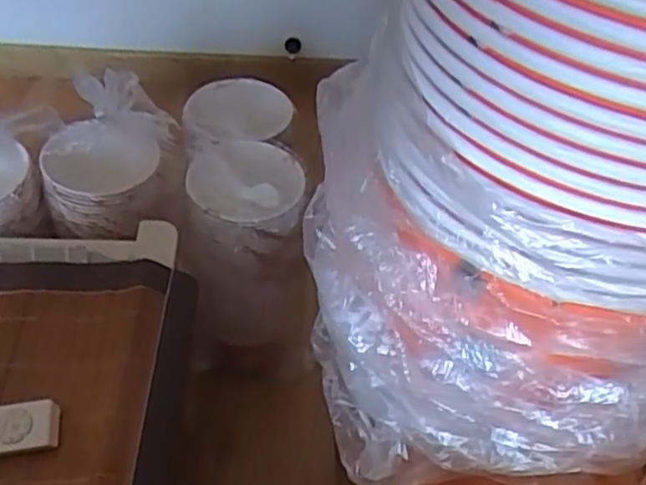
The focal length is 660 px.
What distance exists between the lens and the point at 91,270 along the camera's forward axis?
2.645 ft

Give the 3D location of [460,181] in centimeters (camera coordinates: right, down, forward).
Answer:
(4.6, -2.1, 22.3)

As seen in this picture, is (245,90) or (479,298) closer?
(479,298)

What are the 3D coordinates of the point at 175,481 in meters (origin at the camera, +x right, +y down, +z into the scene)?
(-0.233, 0.377, 1.046)

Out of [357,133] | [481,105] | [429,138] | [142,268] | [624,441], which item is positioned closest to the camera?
[481,105]

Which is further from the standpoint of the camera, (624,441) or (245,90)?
(245,90)

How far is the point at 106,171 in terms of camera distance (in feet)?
3.03

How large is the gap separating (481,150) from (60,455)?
59.1 centimetres

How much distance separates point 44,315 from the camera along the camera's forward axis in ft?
2.44

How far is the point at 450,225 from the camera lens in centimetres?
23.4

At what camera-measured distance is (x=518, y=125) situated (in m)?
0.20

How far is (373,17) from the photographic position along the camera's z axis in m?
0.75

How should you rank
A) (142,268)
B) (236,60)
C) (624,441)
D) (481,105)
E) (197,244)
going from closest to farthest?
1. (481,105)
2. (624,441)
3. (142,268)
4. (197,244)
5. (236,60)

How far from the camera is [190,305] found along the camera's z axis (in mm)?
833

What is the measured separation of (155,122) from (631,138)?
0.86 metres

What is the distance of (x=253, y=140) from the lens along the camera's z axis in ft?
3.20

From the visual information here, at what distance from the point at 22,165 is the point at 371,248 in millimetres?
833

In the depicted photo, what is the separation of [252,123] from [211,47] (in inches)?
24.80

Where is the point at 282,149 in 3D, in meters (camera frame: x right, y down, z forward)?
(-0.060, -0.136, 0.964)

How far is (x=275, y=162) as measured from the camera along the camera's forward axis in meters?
0.95

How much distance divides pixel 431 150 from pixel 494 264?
0.04 meters

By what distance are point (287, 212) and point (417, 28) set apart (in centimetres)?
66.6

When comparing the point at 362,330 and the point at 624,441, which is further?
the point at 362,330
